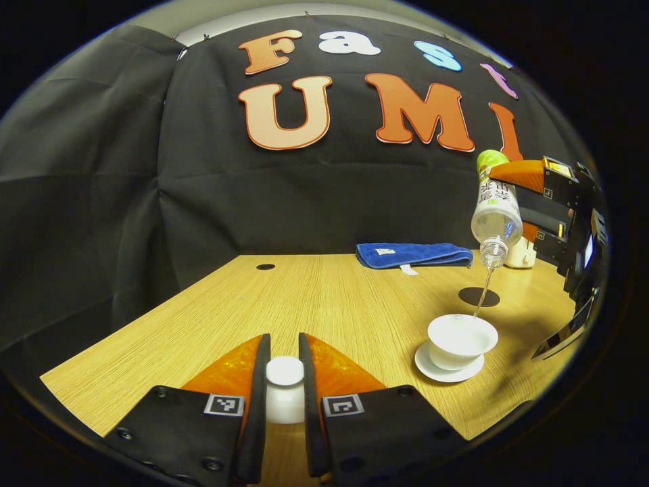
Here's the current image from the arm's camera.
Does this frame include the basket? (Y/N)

N

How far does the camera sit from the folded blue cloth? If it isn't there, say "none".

0.610 m

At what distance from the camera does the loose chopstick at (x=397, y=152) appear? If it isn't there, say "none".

none

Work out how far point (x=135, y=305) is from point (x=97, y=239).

0.250 m

